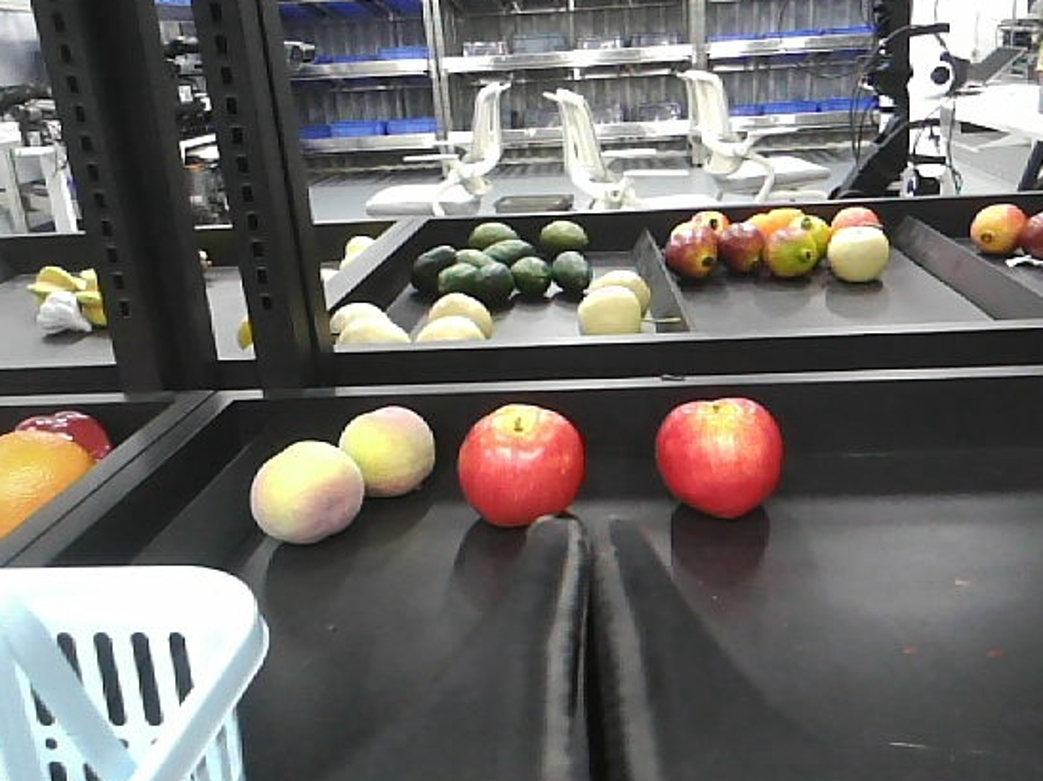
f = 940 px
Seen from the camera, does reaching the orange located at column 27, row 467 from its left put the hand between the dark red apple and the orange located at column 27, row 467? No
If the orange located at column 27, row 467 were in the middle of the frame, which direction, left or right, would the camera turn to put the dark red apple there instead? Right
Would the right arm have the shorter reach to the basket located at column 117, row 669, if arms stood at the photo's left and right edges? No
